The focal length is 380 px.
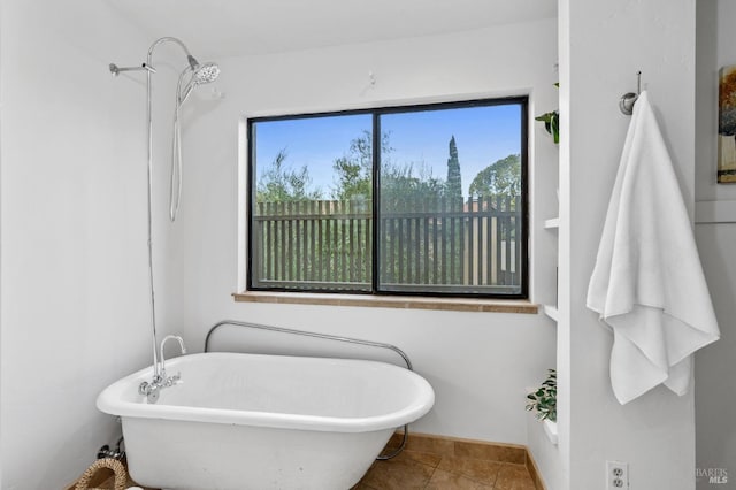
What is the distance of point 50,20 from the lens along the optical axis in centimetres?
170

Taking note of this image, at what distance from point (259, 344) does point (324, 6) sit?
2.04m

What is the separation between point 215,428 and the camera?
160 cm

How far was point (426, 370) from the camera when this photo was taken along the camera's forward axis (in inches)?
88.0

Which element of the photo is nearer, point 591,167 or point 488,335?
point 591,167

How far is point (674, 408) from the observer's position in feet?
4.49

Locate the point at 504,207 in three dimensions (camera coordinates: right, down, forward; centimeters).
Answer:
(83, -23, 230)

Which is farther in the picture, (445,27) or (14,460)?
(445,27)

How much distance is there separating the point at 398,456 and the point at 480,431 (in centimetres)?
49

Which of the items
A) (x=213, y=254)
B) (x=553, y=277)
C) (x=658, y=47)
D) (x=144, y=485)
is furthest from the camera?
(x=213, y=254)

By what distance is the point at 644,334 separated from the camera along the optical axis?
4.24ft

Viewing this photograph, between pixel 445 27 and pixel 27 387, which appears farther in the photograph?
pixel 445 27

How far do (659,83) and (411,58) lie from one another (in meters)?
1.32

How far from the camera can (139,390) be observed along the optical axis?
194 cm

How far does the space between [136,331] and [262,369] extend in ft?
2.48

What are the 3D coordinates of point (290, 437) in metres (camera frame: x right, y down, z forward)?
(-0.32, 0.79, 1.55)

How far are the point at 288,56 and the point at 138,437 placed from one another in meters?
2.28

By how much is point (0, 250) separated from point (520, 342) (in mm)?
2439

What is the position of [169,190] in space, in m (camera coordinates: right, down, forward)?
(-1.31, -0.36, 2.51)

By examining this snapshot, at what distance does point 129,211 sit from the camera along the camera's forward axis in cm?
214

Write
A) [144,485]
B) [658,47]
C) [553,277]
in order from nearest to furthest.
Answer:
[658,47] < [144,485] < [553,277]

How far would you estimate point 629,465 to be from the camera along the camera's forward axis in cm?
140

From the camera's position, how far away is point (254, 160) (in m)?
2.73
